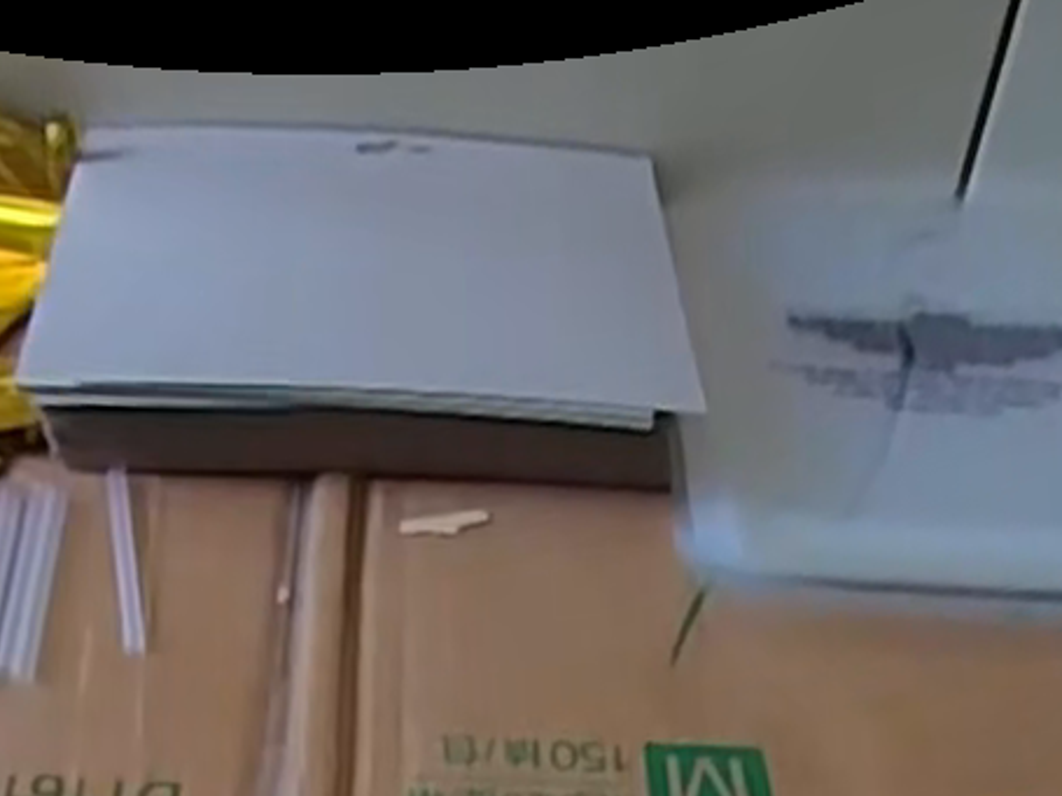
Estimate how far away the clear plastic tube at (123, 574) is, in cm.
53.4
